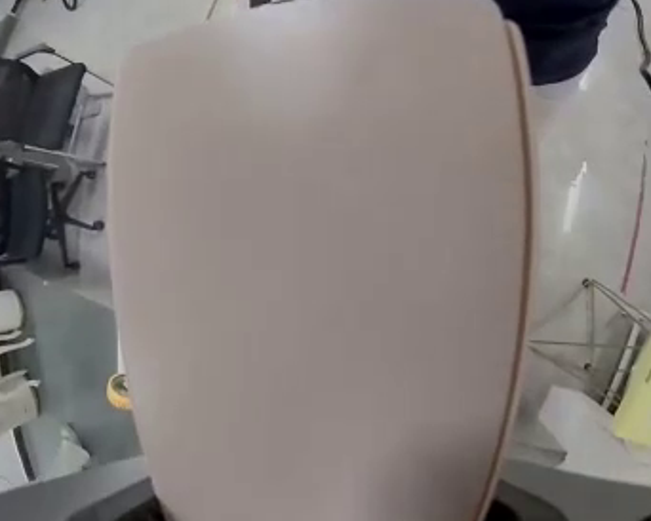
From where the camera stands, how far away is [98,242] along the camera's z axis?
1.54m

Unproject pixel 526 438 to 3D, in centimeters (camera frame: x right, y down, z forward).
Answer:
(89.2, 74.3, 96.0)

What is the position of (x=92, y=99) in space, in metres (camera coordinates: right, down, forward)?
(-1.534, -1.143, 1.507)

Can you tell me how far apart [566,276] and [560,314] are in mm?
172

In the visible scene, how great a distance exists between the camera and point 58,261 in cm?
157.0

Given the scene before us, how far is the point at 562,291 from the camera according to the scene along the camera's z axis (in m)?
1.08

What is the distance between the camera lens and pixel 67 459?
121.8 cm

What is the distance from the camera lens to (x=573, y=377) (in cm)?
98.9

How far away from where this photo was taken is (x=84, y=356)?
1297 mm

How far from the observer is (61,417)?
139.4 centimetres

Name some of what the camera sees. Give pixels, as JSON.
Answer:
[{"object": "pale folder", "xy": [322, 289]}]

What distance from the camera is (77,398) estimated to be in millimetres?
1333
